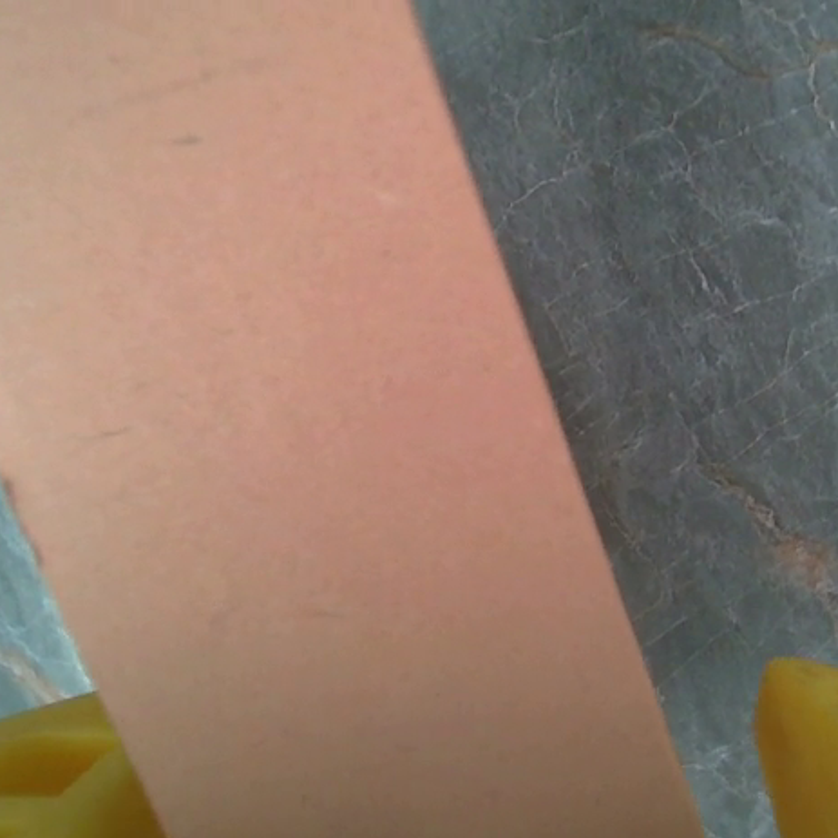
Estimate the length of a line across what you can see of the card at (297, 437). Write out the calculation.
Physical size: about 3.9 cm
Opposite edges: (28, 533), (535, 354)
Apparent size = sqrt((535 - 28)^2 + (533 - 354)^2) = 538 px
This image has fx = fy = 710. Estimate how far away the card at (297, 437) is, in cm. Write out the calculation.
Depth = focal length * physical size / apparent size = 710 * 3.9 / 538 = 5.1 cm
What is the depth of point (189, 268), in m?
0.049
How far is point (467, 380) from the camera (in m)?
0.053
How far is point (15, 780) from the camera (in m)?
0.070
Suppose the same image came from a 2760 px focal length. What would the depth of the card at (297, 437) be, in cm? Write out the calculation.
Depth = focal length * physical size / apparent size = 2760 * 3.9 / 538 = 20.0 cm
